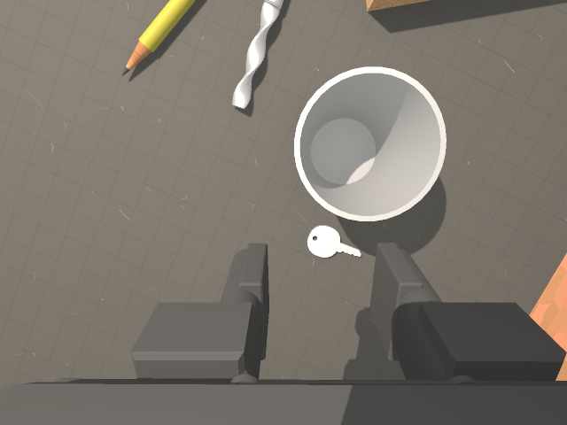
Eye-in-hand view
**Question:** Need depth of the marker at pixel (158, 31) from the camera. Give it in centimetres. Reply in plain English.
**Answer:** The depth of the marker at pixel (158, 31) is 22.7 cm.

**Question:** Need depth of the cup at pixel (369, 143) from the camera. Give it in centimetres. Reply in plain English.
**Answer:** The depth of the cup at pixel (369, 143) is 24.5 cm.

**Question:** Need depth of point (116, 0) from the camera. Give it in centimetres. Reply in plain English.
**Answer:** The depth of point (116, 0) is 23.4 cm.

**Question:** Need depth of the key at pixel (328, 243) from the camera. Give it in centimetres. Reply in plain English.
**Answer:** The depth of the key at pixel (328, 243) is 25.7 cm.

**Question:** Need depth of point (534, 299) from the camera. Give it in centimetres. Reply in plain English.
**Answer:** The depth of point (534, 299) is 26.8 cm.

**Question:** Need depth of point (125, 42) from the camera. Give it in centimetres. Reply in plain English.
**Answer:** The depth of point (125, 42) is 23.8 cm.

